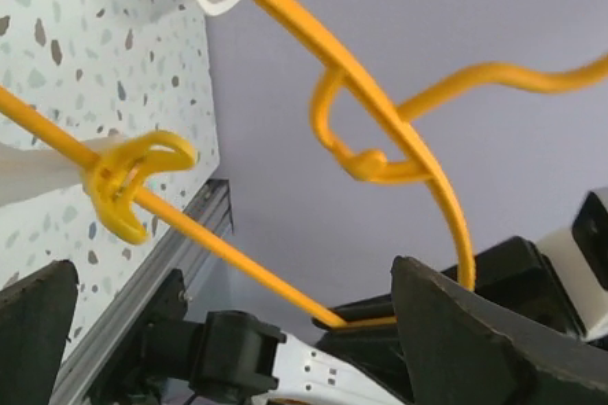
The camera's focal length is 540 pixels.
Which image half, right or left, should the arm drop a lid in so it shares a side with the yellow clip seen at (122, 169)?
left
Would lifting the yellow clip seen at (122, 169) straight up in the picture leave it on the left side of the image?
yes
